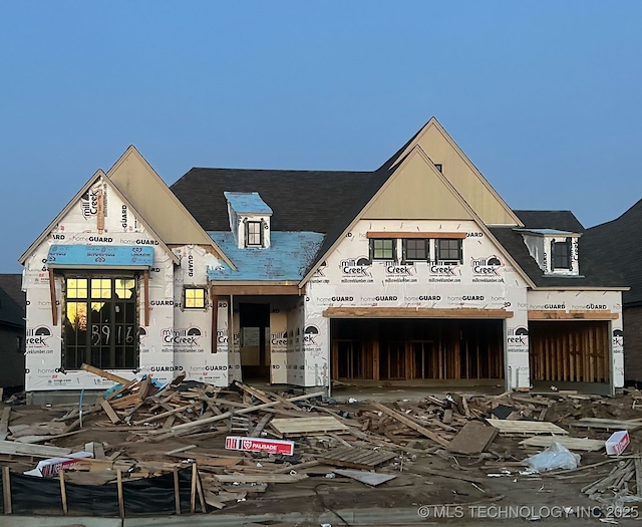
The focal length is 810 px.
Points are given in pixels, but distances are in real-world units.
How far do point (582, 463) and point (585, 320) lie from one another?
37.8ft

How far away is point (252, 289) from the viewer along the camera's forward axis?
24.3m

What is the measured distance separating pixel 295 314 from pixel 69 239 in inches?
287

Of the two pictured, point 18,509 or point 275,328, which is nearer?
point 18,509

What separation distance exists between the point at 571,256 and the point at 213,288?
468 inches

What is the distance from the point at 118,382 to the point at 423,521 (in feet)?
43.1

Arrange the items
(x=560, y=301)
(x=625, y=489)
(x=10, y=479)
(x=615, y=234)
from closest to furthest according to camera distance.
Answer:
(x=10, y=479) < (x=625, y=489) < (x=560, y=301) < (x=615, y=234)

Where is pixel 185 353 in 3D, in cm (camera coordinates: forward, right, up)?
(2472, -415, -276)

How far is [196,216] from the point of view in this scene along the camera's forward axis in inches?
1104

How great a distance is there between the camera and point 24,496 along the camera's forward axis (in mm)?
10758

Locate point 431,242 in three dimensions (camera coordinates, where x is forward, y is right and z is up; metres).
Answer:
(24.89, 3.41, 0.65)

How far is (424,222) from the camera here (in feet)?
81.4

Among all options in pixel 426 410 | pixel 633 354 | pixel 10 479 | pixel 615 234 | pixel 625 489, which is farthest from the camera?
pixel 615 234

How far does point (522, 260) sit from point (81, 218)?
14.2 metres

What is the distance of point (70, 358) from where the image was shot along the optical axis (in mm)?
23078

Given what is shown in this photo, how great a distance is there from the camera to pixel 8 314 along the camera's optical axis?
38.1 meters

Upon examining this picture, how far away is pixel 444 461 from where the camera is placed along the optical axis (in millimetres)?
15891

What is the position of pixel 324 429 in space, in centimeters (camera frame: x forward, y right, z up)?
(1777, 8, -363)

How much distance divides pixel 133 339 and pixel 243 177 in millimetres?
9611

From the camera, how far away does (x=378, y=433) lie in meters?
18.2

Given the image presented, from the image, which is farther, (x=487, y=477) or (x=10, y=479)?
(x=487, y=477)

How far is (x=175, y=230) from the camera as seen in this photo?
2523 cm

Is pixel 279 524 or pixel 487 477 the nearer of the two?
pixel 279 524
